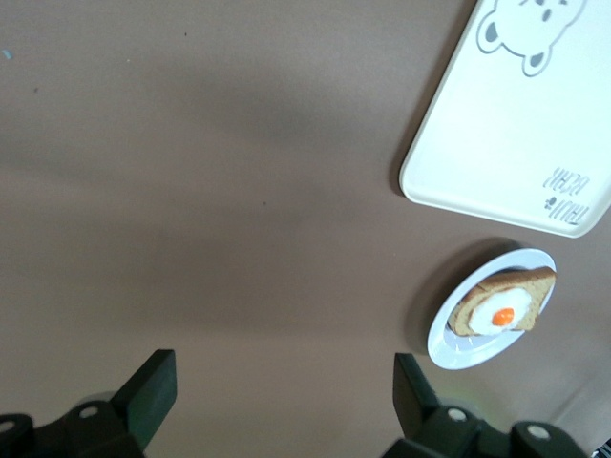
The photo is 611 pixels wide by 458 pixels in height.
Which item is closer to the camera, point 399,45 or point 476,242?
point 399,45

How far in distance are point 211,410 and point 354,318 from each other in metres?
0.214

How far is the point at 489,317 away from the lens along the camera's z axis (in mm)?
517

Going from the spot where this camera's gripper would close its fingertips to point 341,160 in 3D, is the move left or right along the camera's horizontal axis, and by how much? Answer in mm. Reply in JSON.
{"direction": "right", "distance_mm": 41}

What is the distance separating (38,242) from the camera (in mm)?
290

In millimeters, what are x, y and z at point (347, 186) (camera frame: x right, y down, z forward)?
(39, -47, 368)

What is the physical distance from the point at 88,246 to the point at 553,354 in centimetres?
85.6

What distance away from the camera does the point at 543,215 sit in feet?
1.657

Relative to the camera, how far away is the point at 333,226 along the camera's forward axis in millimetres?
387

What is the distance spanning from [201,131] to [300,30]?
0.109 m

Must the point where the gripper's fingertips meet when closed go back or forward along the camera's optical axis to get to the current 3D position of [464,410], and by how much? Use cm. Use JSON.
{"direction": "back", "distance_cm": 5.8}

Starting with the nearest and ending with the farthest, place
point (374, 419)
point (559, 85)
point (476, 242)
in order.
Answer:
point (559, 85), point (476, 242), point (374, 419)

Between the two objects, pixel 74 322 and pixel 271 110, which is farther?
pixel 74 322

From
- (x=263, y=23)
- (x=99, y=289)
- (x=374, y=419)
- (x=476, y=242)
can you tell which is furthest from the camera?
(x=374, y=419)

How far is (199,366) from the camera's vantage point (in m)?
0.417

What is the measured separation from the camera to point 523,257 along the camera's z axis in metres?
0.486

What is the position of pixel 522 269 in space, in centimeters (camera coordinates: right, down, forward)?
(29.8, 5.0, 51.2)

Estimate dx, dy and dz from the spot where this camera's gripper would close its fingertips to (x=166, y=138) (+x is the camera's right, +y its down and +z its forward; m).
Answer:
(-0.100, -0.136, 0.122)

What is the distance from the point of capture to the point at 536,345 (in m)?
0.706

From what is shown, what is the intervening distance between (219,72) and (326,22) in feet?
0.302

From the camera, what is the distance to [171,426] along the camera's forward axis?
0.451m

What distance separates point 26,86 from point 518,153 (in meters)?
0.468

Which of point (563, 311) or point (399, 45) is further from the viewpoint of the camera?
point (563, 311)

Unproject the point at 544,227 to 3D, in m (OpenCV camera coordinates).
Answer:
(0.334, -0.008, 0.519)

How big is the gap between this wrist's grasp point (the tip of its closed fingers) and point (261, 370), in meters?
0.317

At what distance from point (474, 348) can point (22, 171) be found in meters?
0.600

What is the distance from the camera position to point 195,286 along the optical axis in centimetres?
36.3
